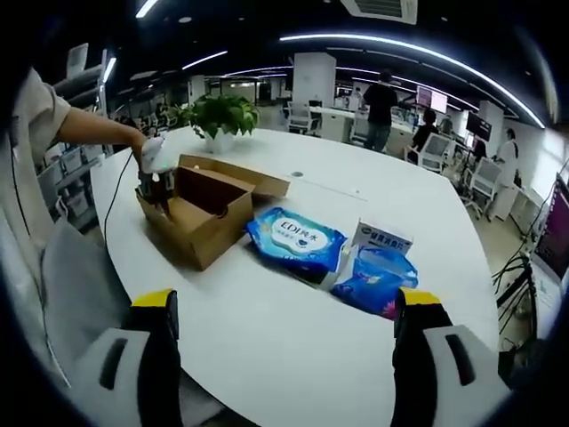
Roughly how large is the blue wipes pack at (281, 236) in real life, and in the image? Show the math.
Actual span ≈ 17.5 cm
Opposite edges: (248, 222), (338, 260)
Span in pixels = sqrt((338 - 248)^2 + (260 - 222)^2) = 98 px
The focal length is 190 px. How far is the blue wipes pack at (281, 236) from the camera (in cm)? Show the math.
Depth = focal length * actual span / span in pixels = 190 * 17.5 / 98 = 33.9 cm
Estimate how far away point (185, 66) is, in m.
4.09
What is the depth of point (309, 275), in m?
0.31
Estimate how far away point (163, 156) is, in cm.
30.9
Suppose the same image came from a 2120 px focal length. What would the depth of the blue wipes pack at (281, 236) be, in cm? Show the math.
Depth = focal length * actual span / span in pixels = 2120 * 17.5 / 98 = 378.6 cm
